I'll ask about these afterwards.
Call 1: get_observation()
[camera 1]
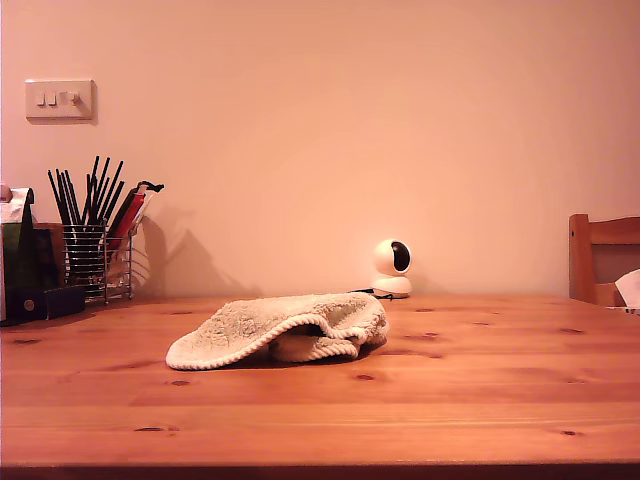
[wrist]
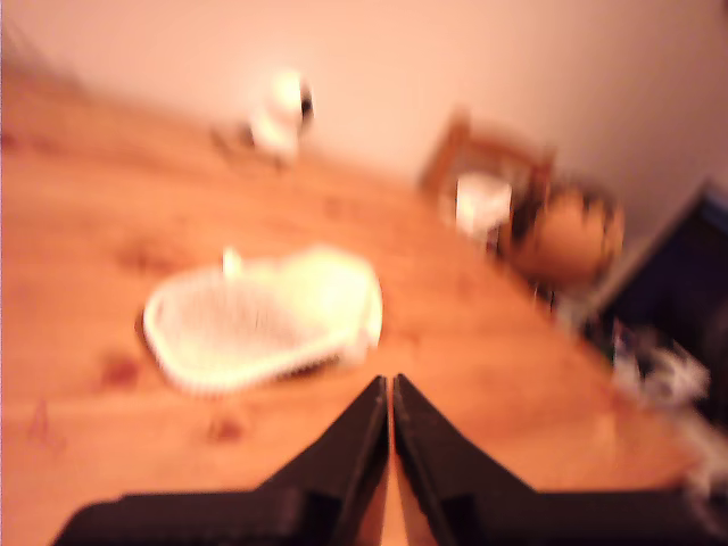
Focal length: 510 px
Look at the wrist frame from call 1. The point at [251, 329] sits 0.42 m from the camera.
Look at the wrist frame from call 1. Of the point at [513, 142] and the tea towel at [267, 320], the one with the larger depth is the point at [513, 142].
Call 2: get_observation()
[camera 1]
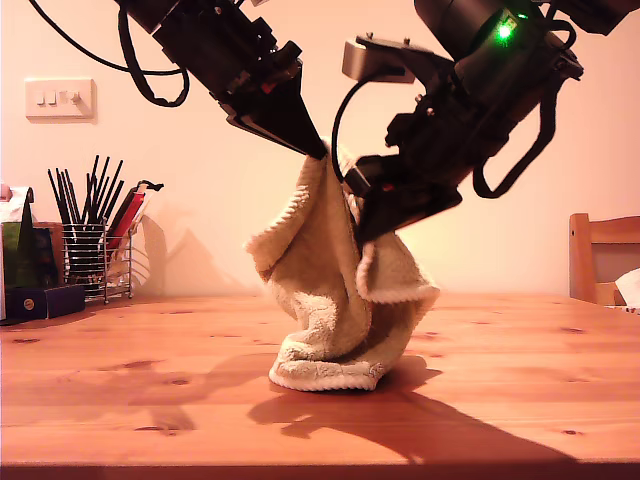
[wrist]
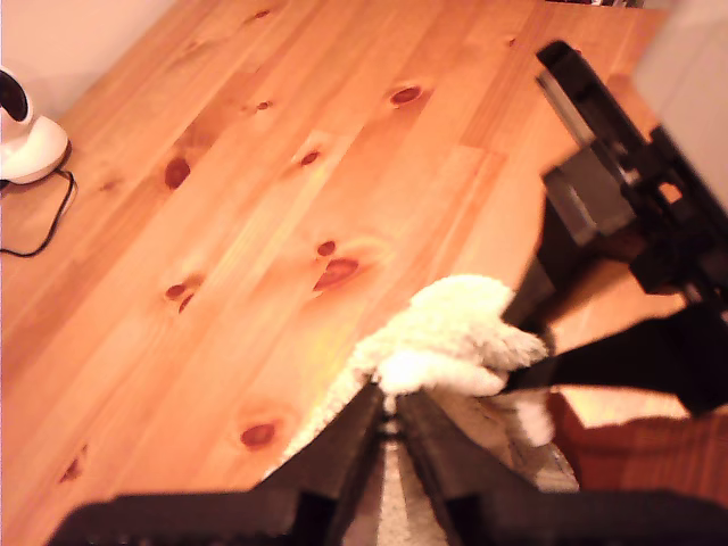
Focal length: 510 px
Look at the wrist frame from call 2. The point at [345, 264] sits 0.40 m from the camera.
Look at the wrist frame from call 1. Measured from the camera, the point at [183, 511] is 0.06 m away.
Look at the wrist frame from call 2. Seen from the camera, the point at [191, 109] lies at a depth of 0.55 m.
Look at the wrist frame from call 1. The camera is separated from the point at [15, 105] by 0.57 m.
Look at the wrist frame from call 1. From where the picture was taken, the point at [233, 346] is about 0.42 m away.
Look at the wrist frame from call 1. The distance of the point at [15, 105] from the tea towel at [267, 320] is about 0.41 m.
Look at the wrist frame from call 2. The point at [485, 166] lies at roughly 0.42 m from the camera.
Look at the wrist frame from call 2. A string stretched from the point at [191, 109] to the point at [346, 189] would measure 0.23 m.
